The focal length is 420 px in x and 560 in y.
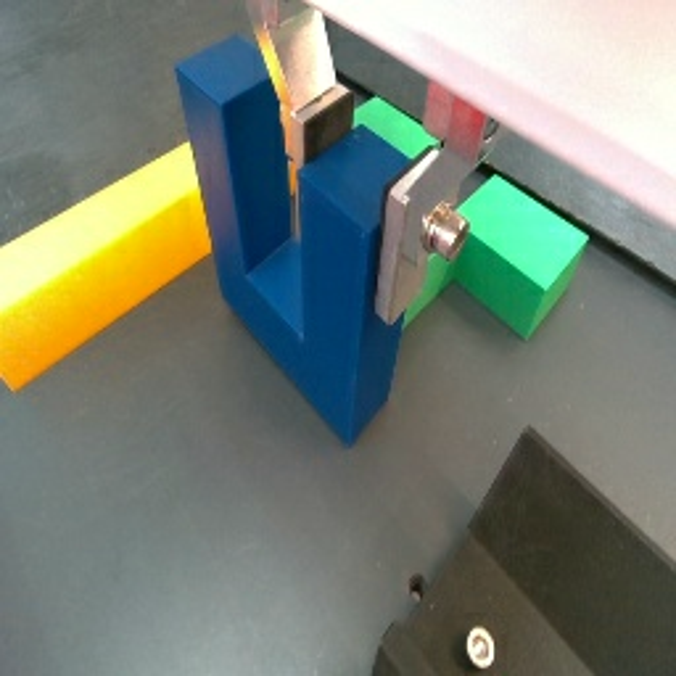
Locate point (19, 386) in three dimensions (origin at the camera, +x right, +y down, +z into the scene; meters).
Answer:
(-0.162, 0.018, 0.214)

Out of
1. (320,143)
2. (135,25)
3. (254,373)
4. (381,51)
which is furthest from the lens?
(381,51)

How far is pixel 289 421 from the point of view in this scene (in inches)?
7.97

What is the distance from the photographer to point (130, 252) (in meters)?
0.225

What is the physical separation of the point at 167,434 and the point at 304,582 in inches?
3.38

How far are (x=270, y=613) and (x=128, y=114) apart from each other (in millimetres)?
266

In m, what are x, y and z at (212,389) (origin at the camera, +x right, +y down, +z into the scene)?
(-0.060, 0.019, 0.212)

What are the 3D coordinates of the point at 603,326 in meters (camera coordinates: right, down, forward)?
(0.152, -0.006, 0.228)

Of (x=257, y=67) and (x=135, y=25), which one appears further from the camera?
(x=135, y=25)

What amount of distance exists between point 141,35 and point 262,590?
0.953ft

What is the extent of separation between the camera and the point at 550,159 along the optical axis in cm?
26.9

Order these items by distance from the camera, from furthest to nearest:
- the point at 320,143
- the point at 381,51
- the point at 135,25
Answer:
the point at 381,51 > the point at 135,25 > the point at 320,143

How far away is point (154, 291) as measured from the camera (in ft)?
0.811

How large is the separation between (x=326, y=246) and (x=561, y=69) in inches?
3.55

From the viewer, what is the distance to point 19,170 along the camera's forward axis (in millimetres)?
257

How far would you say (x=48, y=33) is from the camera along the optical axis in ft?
0.866

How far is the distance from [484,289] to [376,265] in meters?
0.118

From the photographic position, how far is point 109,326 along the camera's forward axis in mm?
235

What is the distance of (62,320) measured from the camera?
0.703ft

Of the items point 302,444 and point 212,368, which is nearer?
point 302,444

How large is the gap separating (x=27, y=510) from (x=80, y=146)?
18.3cm

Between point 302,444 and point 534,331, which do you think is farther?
point 534,331

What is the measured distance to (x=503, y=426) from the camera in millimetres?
199
